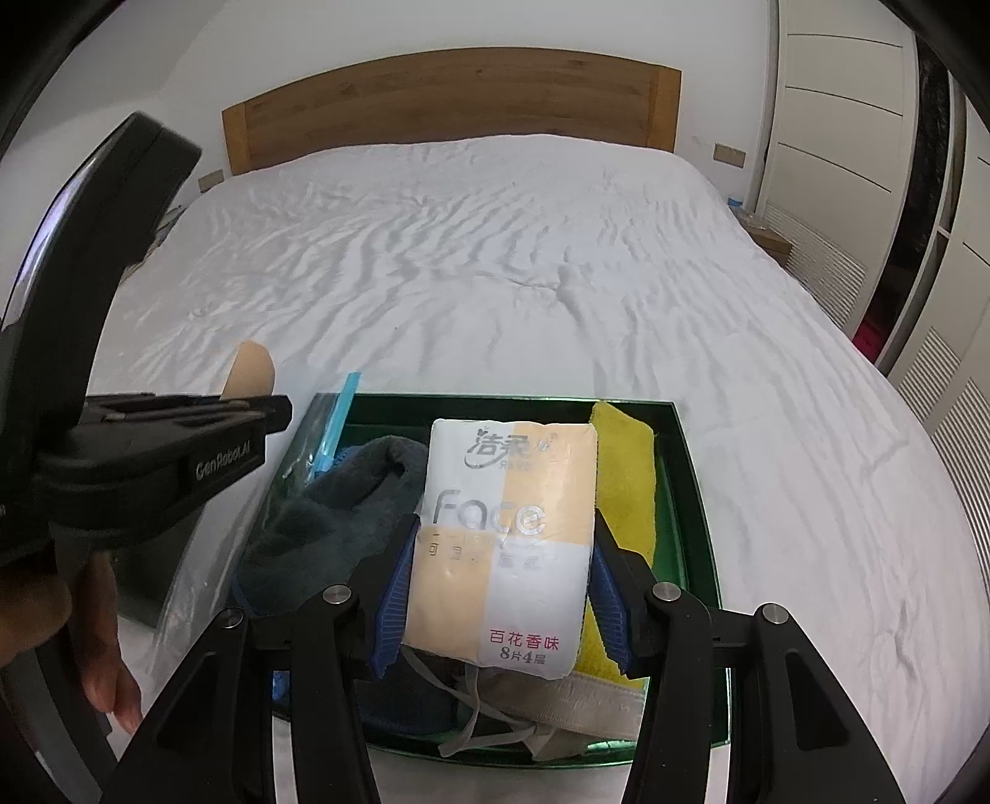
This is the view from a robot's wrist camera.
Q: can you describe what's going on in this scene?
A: a black gripper is holding a small packet over a green box of cloths, which sits on a bed with a white cover. another black gripper device with a hand on it is at the left. behind the bed there's a wooden headboard, and white louvered closet doors are on the right.
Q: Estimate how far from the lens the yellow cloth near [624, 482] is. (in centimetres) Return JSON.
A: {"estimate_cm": 21.6}
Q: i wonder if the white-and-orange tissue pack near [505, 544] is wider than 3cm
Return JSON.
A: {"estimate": true}
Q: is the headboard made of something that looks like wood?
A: yes, it looks like brown wood
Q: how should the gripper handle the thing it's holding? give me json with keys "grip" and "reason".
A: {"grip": "gentle squeeze on both sides", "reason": "it's a soft packet in thin plastic wrap that could crumple or tear"}
